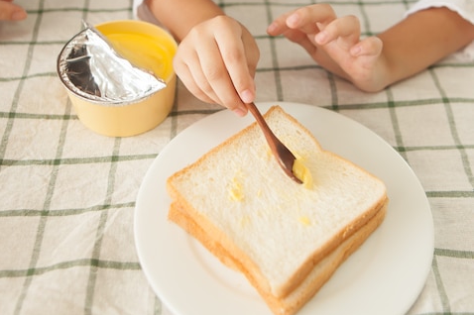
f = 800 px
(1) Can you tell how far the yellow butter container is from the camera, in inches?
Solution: Depth: 28.1 inches.
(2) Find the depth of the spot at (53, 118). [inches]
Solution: 28.0 inches, roughly.
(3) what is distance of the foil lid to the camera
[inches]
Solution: Its depth is about 26.8 inches.
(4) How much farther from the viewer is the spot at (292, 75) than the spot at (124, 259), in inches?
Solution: About 5.4 inches.
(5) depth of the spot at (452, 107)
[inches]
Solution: The spot at (452, 107) sits about 28.0 inches away.
